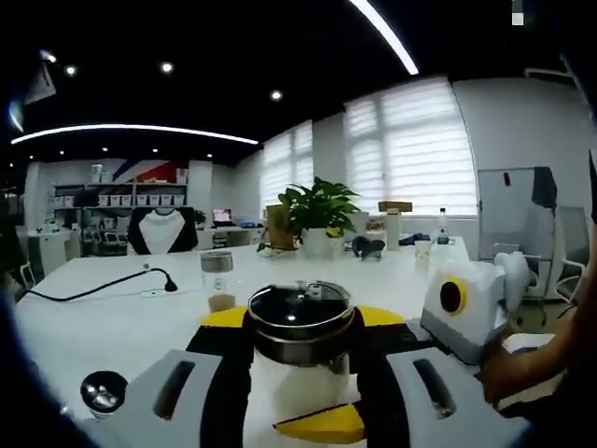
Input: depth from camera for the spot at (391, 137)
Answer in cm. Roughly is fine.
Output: Around 216cm.
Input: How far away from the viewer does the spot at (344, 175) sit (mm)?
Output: I'd estimate 2701mm.
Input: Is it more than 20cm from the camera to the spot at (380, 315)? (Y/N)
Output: N.
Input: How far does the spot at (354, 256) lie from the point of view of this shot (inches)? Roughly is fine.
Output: Depth: 34in.
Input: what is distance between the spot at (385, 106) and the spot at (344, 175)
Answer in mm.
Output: About 1171mm, straight-line.
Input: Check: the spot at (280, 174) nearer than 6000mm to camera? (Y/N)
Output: Y.
